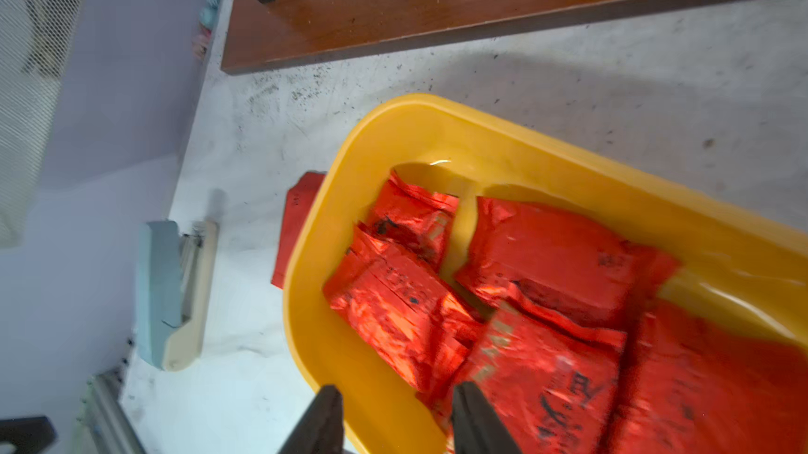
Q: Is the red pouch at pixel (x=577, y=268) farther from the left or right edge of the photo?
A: left
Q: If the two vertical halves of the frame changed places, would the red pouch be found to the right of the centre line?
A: no
